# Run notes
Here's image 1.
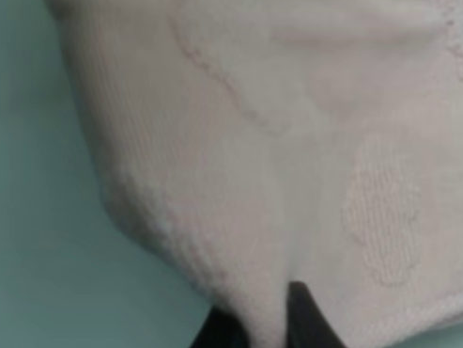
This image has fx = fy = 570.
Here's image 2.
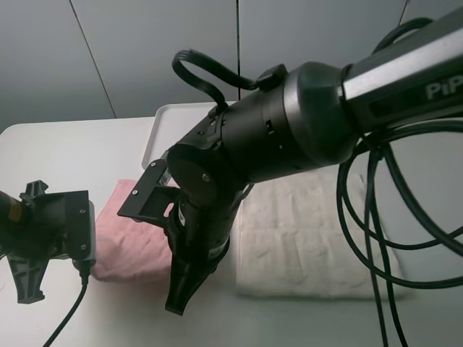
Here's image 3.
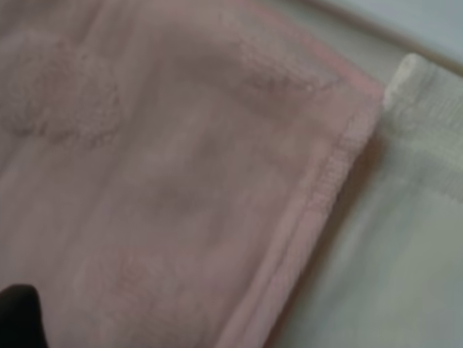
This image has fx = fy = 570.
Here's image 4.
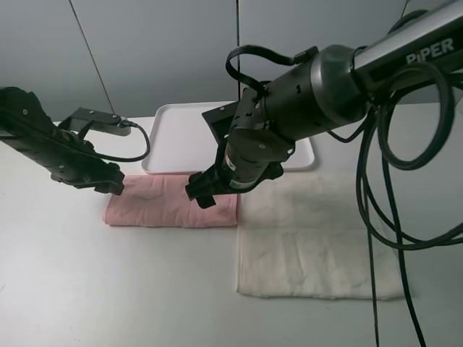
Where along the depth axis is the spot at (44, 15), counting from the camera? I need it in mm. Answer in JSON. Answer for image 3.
{"estimate_mm": 166}
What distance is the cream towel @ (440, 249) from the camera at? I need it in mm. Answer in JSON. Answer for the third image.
{"estimate_mm": 174}
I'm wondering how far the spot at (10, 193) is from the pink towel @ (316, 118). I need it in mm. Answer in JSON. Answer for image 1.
{"estimate_mm": 94}
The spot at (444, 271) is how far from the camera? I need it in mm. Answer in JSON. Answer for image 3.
{"estimate_mm": 174}
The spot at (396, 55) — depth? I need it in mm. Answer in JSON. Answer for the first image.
{"estimate_mm": 165}
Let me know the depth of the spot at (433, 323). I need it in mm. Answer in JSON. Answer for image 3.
{"estimate_mm": 173}
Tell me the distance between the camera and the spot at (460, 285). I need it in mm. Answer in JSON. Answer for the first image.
{"estimate_mm": 175}
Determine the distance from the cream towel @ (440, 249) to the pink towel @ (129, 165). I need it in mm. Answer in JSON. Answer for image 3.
{"estimate_mm": 96}
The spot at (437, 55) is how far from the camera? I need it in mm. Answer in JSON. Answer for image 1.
{"estimate_mm": 167}
